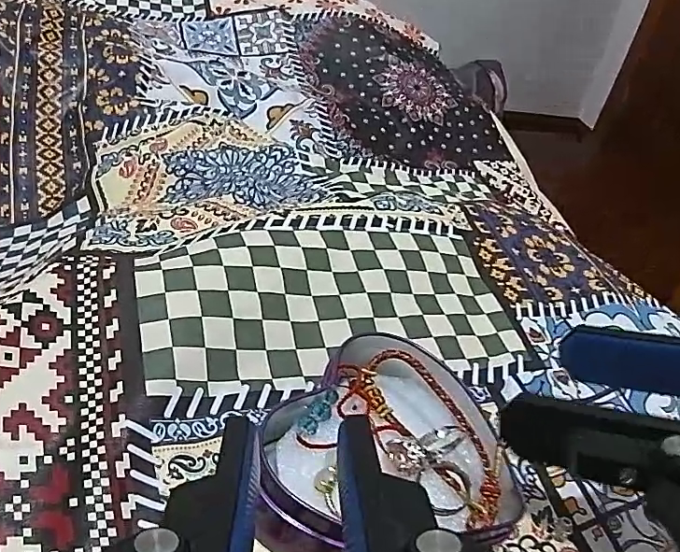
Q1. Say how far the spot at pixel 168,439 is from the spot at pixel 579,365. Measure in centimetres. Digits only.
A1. 15.3

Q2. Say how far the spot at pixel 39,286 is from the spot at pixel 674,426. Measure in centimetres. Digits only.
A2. 24.9

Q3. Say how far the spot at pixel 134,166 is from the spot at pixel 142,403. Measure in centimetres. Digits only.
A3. 26.6

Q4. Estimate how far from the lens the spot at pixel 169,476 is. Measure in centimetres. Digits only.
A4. 20.1

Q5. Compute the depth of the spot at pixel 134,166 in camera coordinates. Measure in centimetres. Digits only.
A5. 42.5

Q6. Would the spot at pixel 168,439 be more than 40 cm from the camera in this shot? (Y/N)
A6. N

